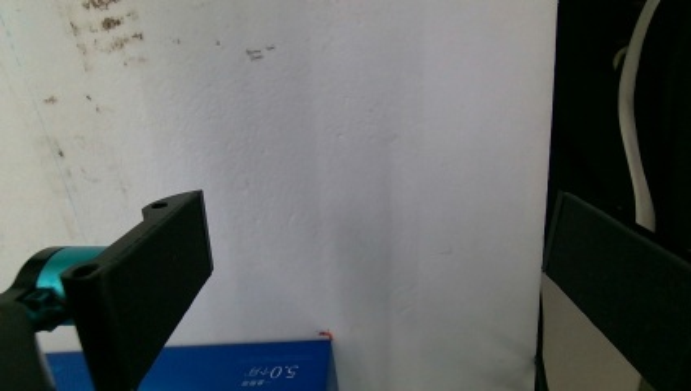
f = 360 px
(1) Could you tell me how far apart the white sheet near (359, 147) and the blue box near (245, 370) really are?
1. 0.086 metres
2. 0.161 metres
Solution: 2. 0.161 metres
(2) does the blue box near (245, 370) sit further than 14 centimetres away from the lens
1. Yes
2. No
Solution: 1. Yes
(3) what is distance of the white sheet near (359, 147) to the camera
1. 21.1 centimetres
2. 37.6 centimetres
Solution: 1. 21.1 centimetres
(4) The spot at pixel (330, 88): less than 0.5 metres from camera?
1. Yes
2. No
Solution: 1. Yes
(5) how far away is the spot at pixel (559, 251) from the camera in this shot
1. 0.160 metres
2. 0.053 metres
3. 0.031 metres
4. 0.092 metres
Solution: 4. 0.092 metres
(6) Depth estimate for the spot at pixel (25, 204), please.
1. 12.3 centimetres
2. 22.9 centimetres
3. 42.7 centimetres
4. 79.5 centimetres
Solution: 2. 22.9 centimetres
